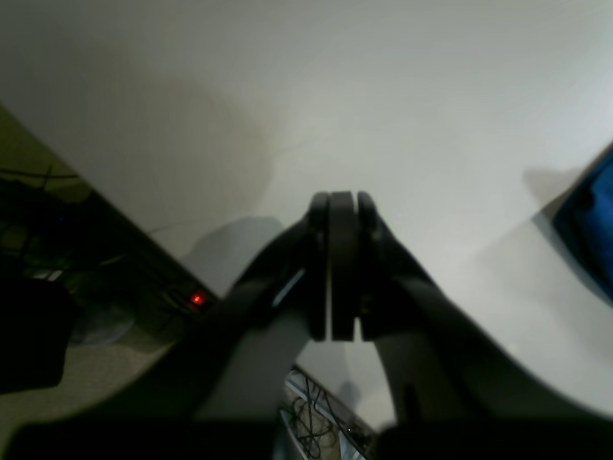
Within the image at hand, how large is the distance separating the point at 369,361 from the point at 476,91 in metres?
0.147

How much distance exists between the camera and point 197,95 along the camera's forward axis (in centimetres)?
16.9

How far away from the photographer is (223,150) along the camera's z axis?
6.44 inches

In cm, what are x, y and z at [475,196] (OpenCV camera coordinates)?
(8.4, -1.7, 16.5)

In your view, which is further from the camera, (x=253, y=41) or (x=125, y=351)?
(x=125, y=351)

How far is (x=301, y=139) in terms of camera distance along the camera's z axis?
0.546 feet

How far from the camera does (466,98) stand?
0.174 metres

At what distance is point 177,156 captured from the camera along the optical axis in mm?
162

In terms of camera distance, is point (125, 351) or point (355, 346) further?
point (125, 351)

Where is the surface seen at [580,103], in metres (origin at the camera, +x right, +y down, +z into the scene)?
(0.151, -0.070, 0.177)

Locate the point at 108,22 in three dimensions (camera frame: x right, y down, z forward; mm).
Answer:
(-94, -99, 175)

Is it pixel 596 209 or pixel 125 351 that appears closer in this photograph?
pixel 596 209

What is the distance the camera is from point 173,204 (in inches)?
6.20

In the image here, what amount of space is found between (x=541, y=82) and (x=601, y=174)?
60mm

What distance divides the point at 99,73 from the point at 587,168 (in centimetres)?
24.7

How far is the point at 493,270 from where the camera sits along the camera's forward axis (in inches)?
6.24

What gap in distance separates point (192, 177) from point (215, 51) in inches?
2.56

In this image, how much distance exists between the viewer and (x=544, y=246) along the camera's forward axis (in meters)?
0.162

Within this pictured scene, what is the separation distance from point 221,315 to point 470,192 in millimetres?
140

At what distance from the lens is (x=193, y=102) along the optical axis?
16.8 cm

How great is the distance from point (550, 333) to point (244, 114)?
17.9 cm
